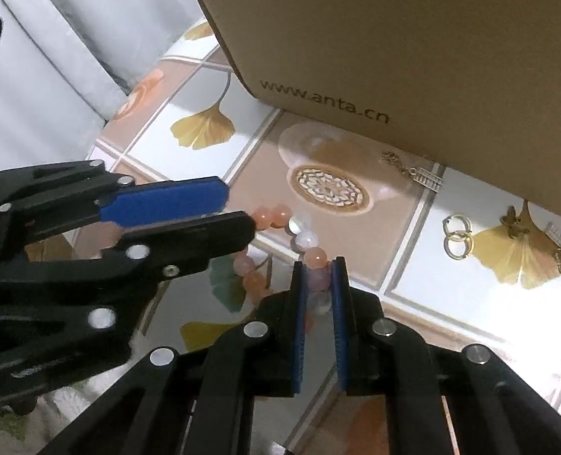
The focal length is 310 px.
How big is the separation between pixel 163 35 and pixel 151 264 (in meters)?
1.162

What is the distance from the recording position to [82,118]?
2.785ft

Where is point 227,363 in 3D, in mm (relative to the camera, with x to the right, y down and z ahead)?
(-14, 34, 71)

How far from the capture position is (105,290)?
7.8 cm

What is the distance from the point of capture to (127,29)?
0.789 m

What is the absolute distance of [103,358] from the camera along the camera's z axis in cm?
6.1

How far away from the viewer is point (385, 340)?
0.249 feet

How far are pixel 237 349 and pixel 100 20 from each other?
109.6 centimetres

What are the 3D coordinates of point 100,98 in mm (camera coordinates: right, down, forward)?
(-641, -423, 863)

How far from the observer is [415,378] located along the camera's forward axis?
62 mm

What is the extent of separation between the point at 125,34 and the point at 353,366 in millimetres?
1137

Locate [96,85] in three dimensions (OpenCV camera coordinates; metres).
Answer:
(-0.643, -0.453, 0.820)

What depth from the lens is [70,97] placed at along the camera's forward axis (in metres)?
0.773

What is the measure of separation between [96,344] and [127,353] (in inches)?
0.45

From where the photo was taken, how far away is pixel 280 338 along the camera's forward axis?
3.35 inches

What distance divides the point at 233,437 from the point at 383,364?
0.145 feet

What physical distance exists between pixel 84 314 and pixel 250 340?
0.045 metres

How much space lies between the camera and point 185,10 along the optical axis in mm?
936
